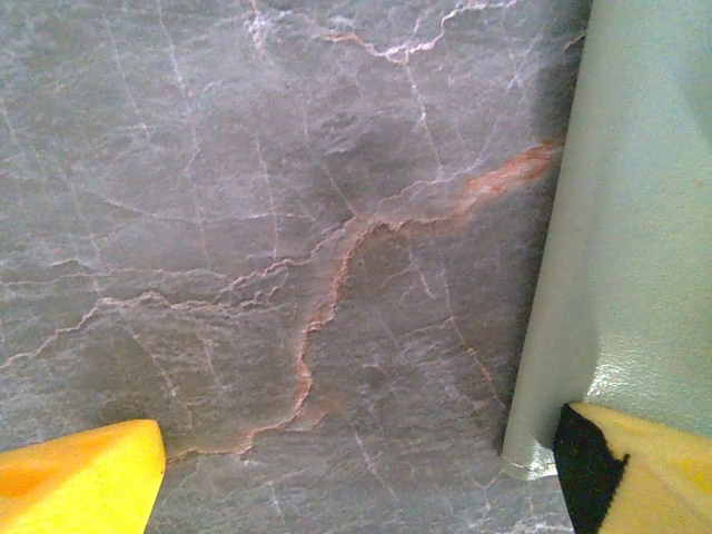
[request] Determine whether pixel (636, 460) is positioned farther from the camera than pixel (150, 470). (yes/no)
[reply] no
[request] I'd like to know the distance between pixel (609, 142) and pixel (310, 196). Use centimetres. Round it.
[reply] 6 cm
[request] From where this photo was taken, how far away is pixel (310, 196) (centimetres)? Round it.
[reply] 9 cm
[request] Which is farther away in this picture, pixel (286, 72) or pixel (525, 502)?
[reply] pixel (525, 502)
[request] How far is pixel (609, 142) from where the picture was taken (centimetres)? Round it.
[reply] 8 cm
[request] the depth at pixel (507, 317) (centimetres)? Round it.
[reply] 9 cm
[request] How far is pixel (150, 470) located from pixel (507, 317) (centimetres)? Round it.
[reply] 8 cm
